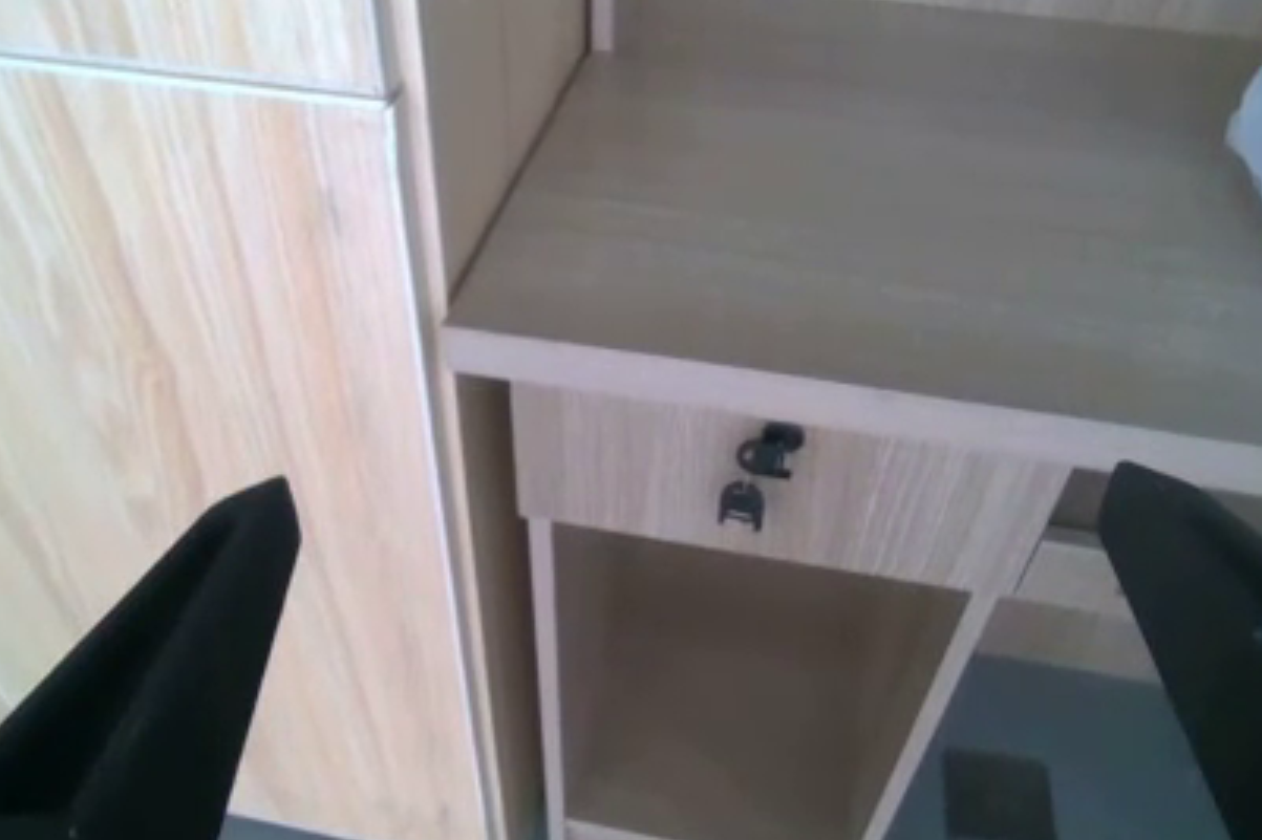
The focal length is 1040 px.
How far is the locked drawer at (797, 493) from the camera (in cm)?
54.9
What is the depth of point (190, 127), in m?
0.456
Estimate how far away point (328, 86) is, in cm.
42.6
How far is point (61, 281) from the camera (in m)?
0.552
